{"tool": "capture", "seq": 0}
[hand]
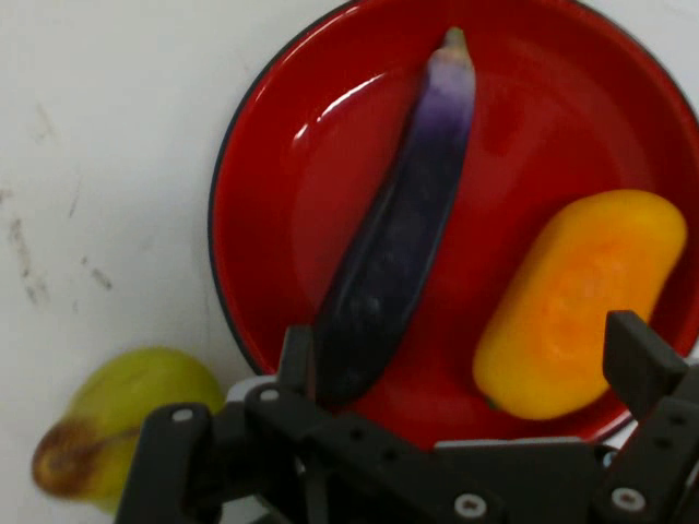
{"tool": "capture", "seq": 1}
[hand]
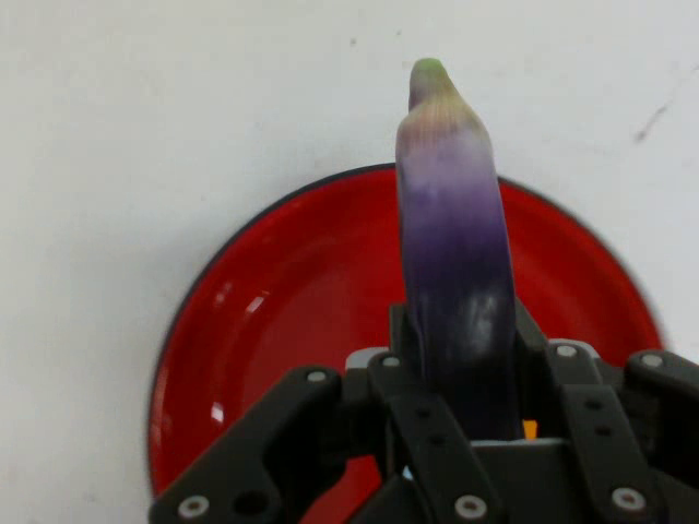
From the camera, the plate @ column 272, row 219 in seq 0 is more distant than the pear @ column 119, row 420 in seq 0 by 2.7 inches.
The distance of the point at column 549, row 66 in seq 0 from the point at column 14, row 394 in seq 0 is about 12.7 inches.
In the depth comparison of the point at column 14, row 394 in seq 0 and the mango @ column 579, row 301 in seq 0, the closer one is the mango @ column 579, row 301 in seq 0.
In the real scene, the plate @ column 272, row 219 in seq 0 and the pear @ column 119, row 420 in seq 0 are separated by 4.9 inches, point to point.
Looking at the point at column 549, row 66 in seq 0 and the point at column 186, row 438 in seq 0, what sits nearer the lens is the point at column 186, row 438 in seq 0.
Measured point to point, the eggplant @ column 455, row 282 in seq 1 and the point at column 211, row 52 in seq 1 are 10.4 inches apart.
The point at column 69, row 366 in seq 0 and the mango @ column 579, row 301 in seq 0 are 10.0 inches apart.
